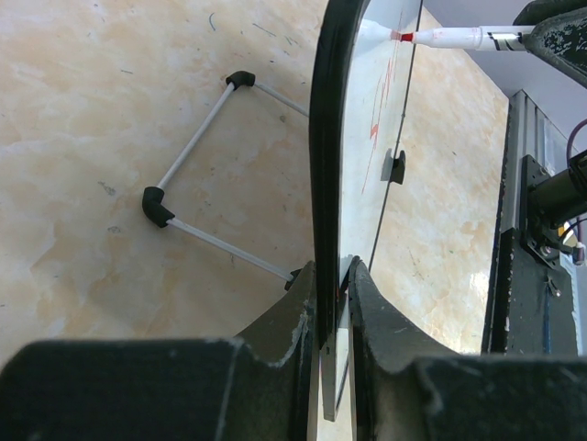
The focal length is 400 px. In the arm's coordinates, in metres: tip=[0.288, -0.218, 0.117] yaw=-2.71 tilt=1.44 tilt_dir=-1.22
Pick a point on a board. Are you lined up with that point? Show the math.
Board: pixel (331, 138)
Going straight down, the gripper lands at: (236, 340)
Error right in the image ≈ -0.041 m (measured parallel to the ground, though from here the point appears right of the landing spot)
Error up in the image ≈ -0.008 m (measured parallel to the ground, though from here the point appears above the landing spot)
Image right, in the arm's axes = (cos(yaw), sin(yaw)) = (cos(-2.71), sin(-2.71)) = (-0.908, -0.418)
Image up, in the arm's axes = (-sin(yaw), cos(yaw)) = (0.418, -0.908)
Move = error right · image right + error up · image up = -0.041 · (-0.908, -0.418) + (-0.008) · (0.418, -0.908) = (0.034, 0.024) m
Target = tip + move = (0.288, -0.218) + (0.034, 0.024) = (0.322, -0.194) m
Distance to move = √(0.034² + 0.024²) = 0.042 m
Lined up (within 0.02 m)? 0.042 ≥ 0.02, so no
